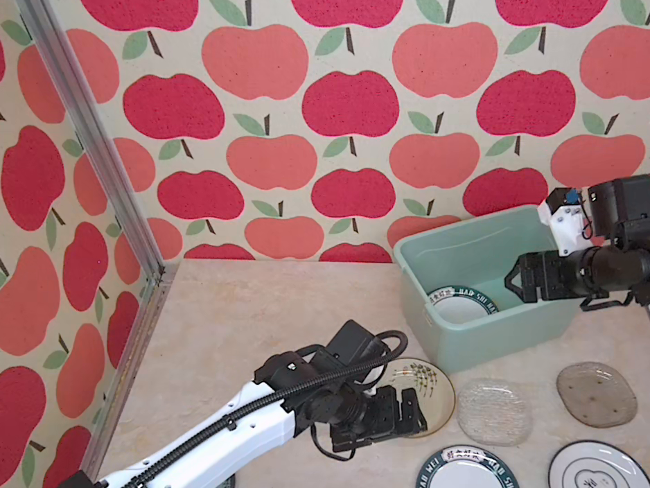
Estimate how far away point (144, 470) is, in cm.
44.1
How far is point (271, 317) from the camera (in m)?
1.15
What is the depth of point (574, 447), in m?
0.92
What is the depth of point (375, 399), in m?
0.69
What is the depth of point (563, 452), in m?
0.91
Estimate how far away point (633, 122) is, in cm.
99.2
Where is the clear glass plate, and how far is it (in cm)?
(496, 412), 98.8 cm
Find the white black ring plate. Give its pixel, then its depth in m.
(585, 477), 0.897 m
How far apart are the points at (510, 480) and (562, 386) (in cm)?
23.5
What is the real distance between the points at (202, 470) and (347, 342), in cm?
22.3
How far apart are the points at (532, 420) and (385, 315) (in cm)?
38.1
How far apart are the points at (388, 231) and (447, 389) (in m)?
0.42
